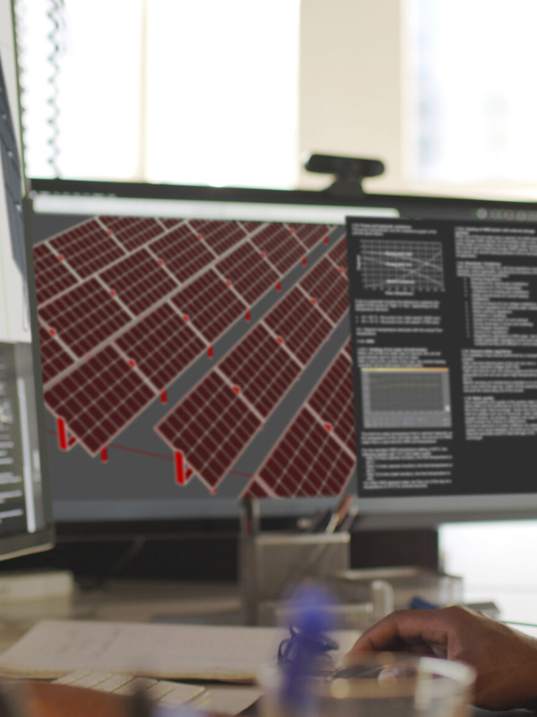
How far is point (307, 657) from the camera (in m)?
0.383
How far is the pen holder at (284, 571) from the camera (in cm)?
110.4
